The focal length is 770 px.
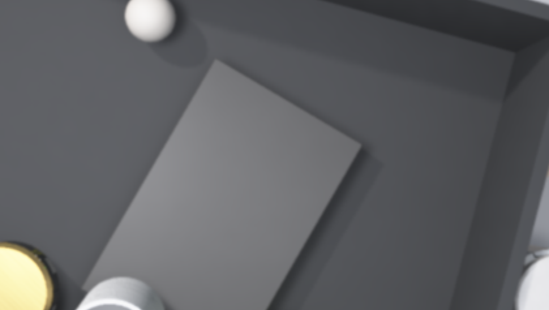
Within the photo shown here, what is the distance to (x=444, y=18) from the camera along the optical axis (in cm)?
66.5

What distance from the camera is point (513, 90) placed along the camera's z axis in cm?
69.0

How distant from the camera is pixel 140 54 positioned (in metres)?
0.697

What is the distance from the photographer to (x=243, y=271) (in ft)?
2.198

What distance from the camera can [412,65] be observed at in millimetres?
708

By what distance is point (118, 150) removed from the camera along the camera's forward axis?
2.270 ft

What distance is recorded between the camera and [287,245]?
0.673 meters

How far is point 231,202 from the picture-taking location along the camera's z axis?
26.45 inches
